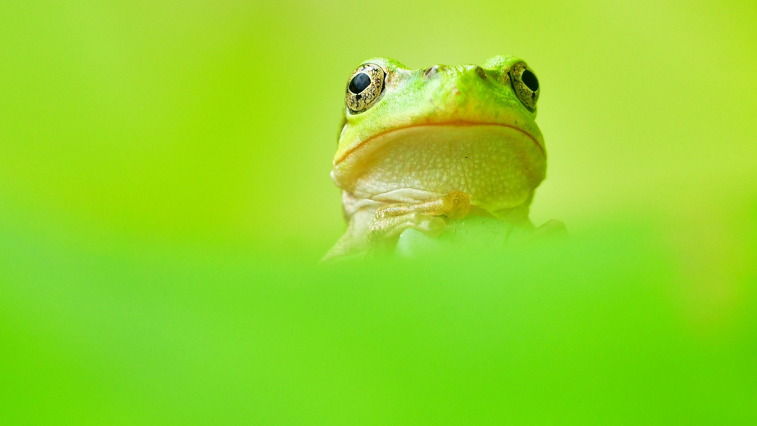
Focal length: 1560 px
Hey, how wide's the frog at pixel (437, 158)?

0.013 meters.

